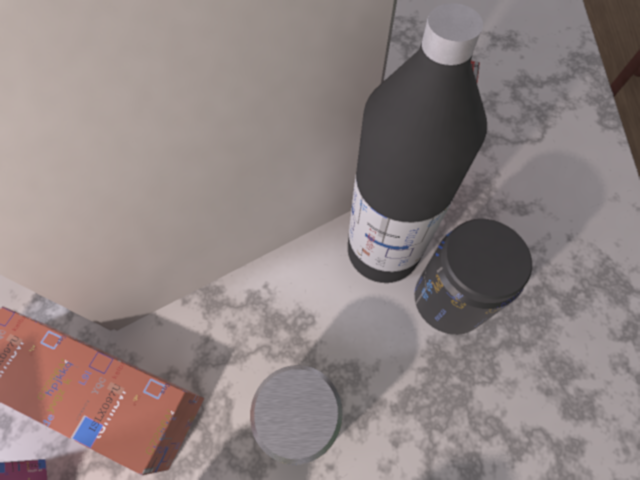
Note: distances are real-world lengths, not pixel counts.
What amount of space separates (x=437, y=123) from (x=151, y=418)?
13.22 inches

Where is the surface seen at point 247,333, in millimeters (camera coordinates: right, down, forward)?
(-80, 103, 479)

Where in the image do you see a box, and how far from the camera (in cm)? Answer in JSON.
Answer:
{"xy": [92, 395], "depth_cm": 38.7}

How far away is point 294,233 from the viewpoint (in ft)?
1.68

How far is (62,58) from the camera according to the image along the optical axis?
21.0 centimetres

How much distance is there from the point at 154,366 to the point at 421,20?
0.63 m

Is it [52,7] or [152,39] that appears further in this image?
[152,39]

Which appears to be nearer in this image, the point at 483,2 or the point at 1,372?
the point at 1,372

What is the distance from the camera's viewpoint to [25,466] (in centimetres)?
39.6

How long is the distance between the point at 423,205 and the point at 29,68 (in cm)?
25.9

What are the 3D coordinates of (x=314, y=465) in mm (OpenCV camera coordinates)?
(-5, 221, 424)

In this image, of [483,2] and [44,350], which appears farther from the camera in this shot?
[483,2]

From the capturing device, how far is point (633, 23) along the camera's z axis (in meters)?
1.55

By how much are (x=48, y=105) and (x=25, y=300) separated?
36.2 centimetres

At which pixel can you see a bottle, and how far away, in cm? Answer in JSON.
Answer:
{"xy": [416, 147], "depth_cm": 28.2}

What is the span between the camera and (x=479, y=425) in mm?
438

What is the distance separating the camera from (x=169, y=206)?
0.35 m

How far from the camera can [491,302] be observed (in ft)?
1.22

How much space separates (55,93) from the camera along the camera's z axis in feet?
0.73
